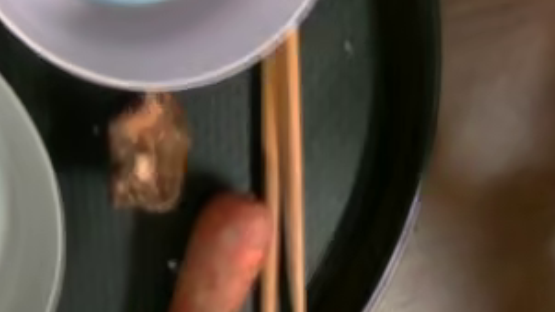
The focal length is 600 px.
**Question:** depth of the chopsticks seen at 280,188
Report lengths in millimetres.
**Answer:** Maybe 255 mm.

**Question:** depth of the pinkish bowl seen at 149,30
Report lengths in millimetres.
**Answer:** Maybe 201 mm.

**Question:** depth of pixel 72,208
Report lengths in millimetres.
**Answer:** Maybe 224 mm.

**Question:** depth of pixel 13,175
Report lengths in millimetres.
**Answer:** Maybe 206 mm.

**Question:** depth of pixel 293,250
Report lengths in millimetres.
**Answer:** Maybe 263 mm.

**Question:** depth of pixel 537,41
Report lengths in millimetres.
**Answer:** Maybe 309 mm.

